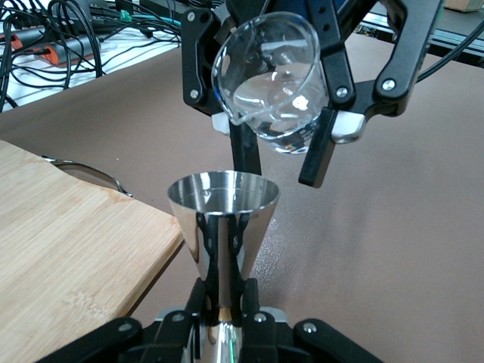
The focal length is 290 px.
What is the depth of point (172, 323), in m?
0.114
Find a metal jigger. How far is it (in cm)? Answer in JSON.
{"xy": [204, 200], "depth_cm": 14.0}
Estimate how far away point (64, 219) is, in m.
0.236
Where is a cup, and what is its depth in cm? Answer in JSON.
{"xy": [268, 79], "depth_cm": 15.3}
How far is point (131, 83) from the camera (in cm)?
47.2
